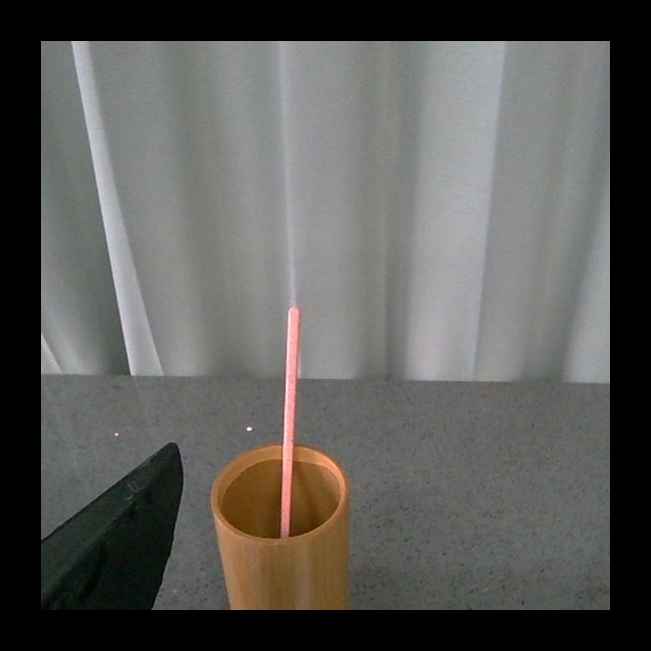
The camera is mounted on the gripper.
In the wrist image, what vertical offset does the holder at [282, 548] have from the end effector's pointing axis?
down 167 millimetres
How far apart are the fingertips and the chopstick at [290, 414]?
242 millimetres
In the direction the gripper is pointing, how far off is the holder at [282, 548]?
112 millimetres
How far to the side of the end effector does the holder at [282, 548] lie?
left 42 millimetres
